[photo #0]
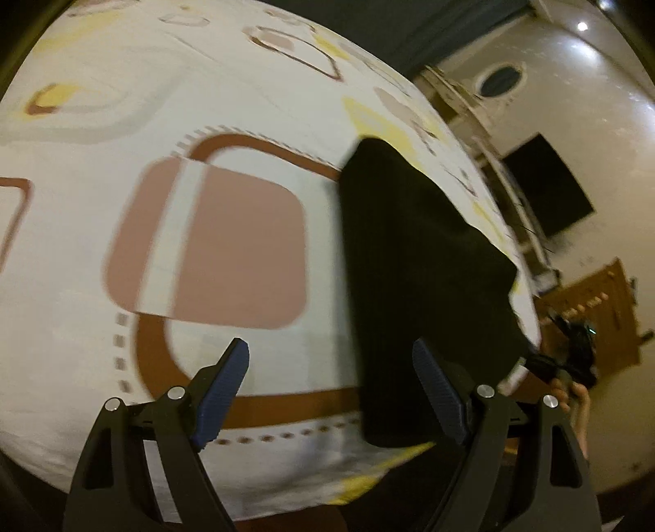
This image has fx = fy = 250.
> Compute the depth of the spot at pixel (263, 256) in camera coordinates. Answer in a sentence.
The distance between the lens and the spot at pixel (263, 256) is 16.1cm.
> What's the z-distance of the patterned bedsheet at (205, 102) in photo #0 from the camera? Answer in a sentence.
The camera sees the patterned bedsheet at (205, 102) in photo #0 at a depth of 18.4cm.
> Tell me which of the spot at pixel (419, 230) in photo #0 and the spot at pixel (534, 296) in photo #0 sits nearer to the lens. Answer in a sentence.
Of the spot at pixel (419, 230) in photo #0 and the spot at pixel (534, 296) in photo #0, nearest the camera position is the spot at pixel (419, 230) in photo #0.
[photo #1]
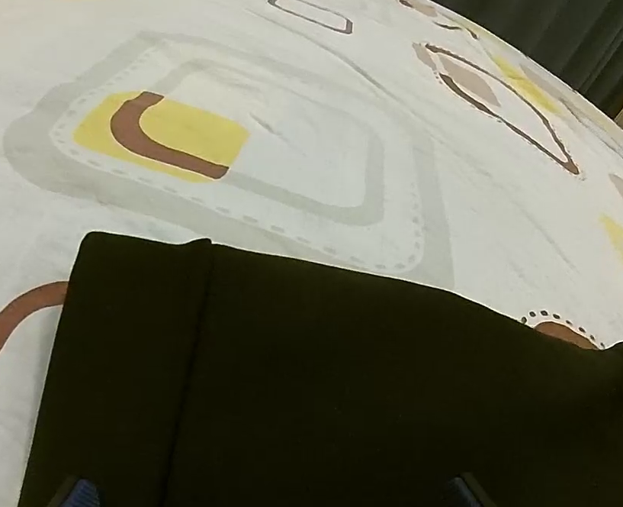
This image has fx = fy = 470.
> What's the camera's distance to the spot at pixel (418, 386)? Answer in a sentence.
From the look of it, the spot at pixel (418, 386) is 14.5cm from the camera.
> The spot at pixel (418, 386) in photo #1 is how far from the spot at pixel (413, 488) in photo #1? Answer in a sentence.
A straight line from the spot at pixel (413, 488) in photo #1 to the spot at pixel (418, 386) in photo #1 would be 3.5cm long.
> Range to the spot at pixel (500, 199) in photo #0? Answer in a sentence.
The spot at pixel (500, 199) in photo #0 has a depth from the camera of 162.3cm.
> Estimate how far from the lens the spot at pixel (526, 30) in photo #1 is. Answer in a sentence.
The spot at pixel (526, 30) in photo #1 lies at roughly 249.4cm from the camera.
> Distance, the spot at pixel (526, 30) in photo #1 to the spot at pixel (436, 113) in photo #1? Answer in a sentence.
The spot at pixel (526, 30) in photo #1 and the spot at pixel (436, 113) in photo #1 sit about 275.4cm from each other.
